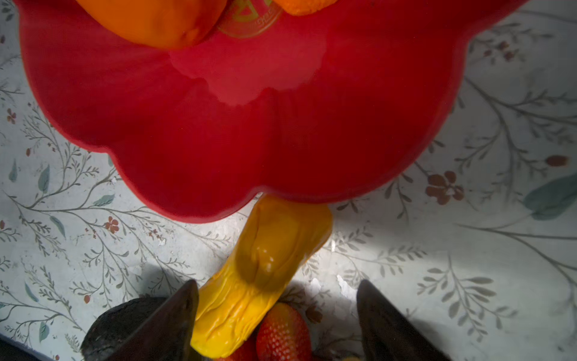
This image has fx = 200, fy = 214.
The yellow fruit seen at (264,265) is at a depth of 10 cm.
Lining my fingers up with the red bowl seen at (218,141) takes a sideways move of 4 cm left.
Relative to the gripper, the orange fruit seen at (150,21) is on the left.
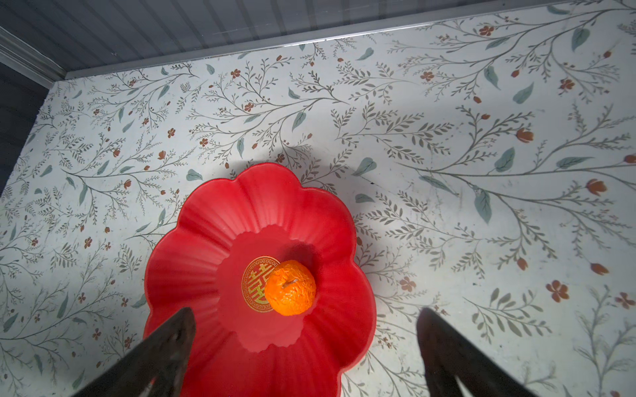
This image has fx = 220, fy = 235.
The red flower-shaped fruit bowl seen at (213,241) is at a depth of 29 cm.
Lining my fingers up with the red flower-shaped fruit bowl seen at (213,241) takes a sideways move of 12 cm left.
